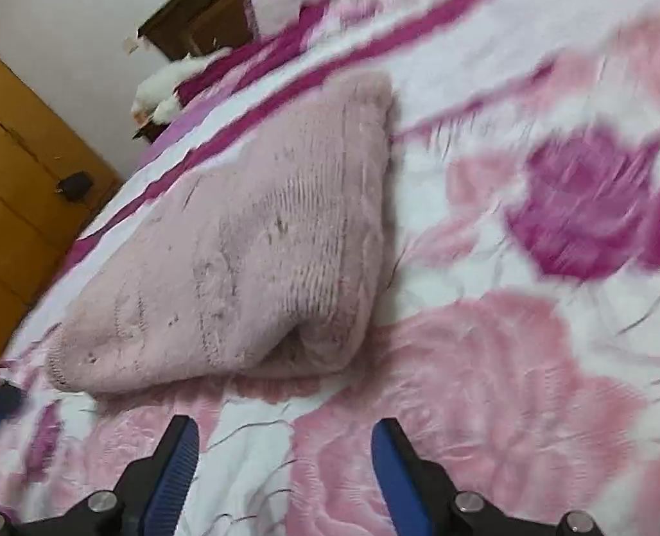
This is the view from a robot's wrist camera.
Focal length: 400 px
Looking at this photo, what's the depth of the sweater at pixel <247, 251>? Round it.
15 cm
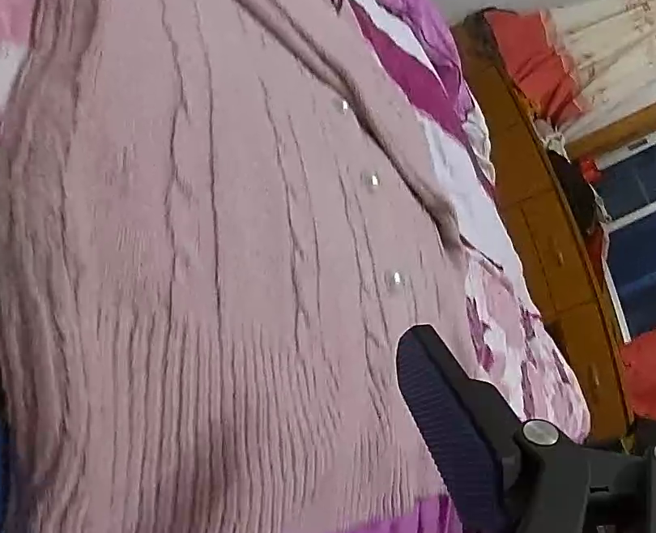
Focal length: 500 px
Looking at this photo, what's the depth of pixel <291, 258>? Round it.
19 cm
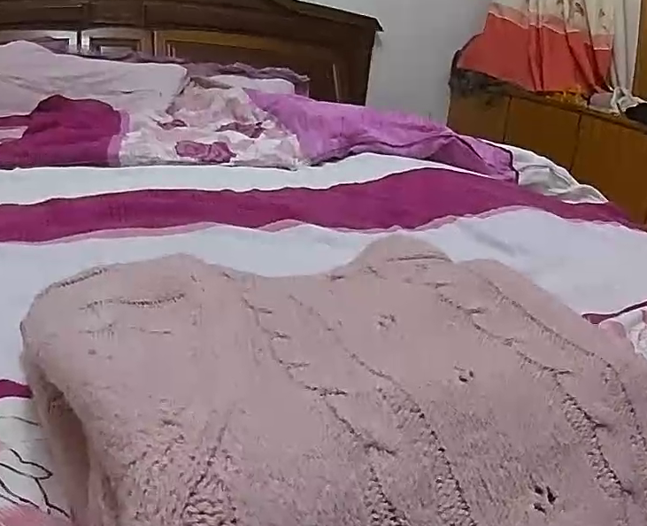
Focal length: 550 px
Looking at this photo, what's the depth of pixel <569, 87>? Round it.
209 cm
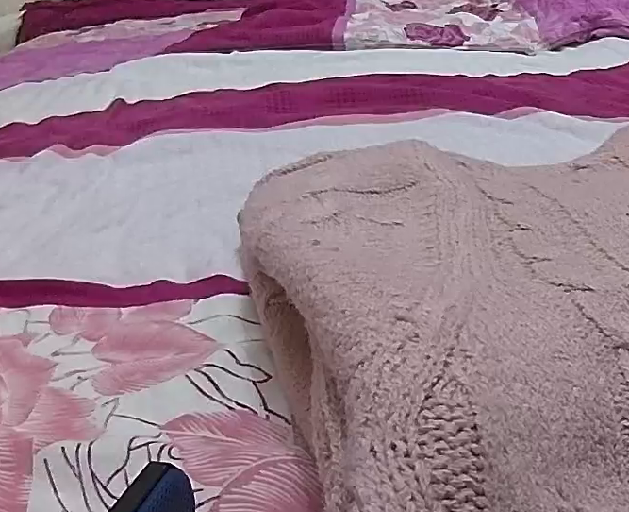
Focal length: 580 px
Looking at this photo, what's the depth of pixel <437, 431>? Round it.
9 cm
